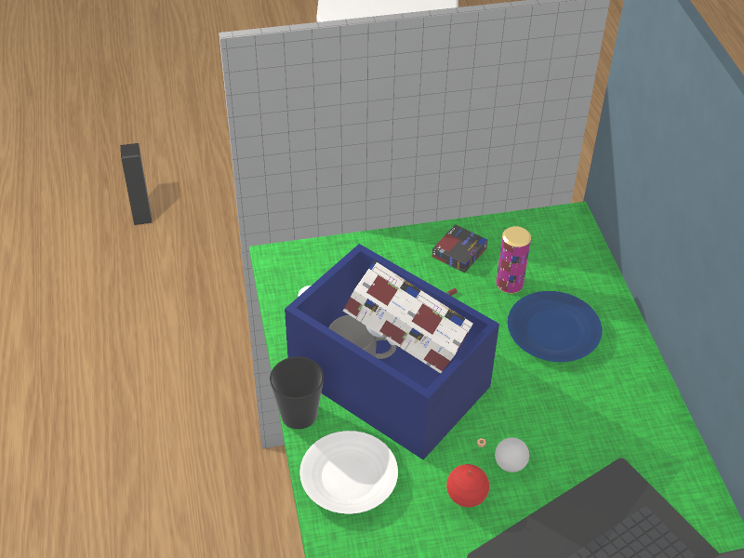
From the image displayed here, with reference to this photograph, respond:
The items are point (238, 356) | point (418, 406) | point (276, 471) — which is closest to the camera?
point (418, 406)

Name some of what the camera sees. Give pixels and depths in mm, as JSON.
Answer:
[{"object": "can", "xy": [513, 259], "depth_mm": 2076}, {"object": "box", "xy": [459, 248], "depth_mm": 2191}]

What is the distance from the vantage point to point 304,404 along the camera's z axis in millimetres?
1857

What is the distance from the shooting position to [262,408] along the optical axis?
279.3 centimetres

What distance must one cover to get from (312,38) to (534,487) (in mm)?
885

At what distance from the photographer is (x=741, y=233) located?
1.680m

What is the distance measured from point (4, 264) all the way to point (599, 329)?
1.999 meters

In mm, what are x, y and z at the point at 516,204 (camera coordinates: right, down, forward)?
(316, -164, 2450)

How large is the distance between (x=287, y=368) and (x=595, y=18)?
0.889m

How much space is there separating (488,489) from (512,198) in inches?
32.43

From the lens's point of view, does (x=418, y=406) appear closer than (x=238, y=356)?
Yes

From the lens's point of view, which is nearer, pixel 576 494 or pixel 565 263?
pixel 576 494

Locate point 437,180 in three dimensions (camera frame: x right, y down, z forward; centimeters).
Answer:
(13.7, -20.6, 235.1)

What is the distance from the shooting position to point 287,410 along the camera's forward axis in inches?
73.86

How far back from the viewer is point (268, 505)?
2798mm

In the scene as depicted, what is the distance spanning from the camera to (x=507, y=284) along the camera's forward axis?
2125 mm

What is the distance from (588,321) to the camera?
208.5 cm

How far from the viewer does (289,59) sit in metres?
2.055
